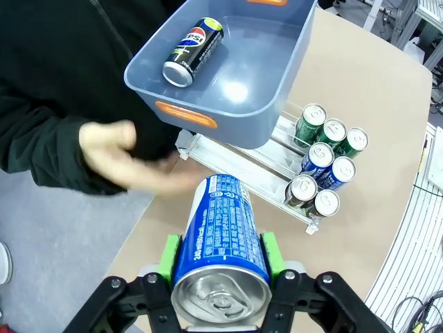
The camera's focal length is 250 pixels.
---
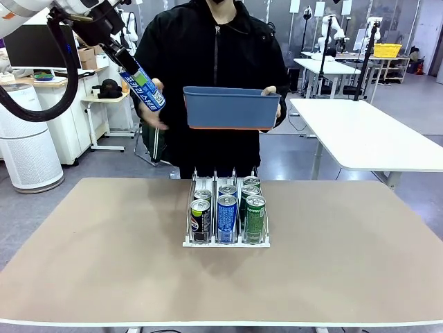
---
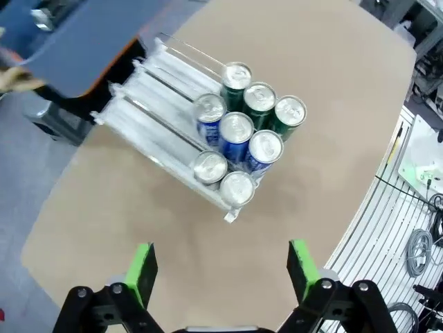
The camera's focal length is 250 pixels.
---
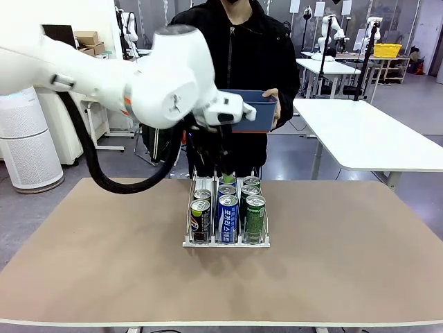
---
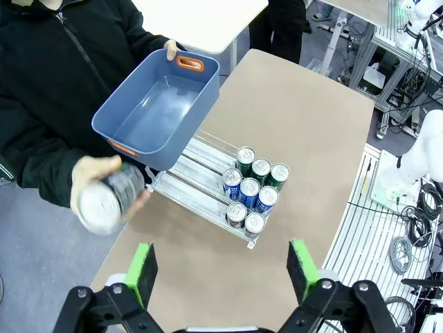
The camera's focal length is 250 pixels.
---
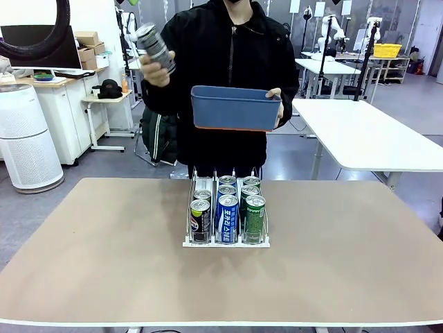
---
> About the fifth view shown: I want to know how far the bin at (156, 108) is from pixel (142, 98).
About 5.0 cm.
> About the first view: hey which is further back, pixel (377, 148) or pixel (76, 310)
Pixel (76, 310).
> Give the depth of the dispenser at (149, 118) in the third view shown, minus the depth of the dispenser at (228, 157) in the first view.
-10.2 cm.
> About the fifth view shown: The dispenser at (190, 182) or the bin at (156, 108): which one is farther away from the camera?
The dispenser.
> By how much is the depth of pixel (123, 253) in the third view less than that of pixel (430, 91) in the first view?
15.6 cm.
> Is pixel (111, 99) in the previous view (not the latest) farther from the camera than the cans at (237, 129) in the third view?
Yes.
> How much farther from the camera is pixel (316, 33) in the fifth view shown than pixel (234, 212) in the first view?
224.5 cm.
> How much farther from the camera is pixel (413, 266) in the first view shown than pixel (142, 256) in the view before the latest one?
47.9 cm.
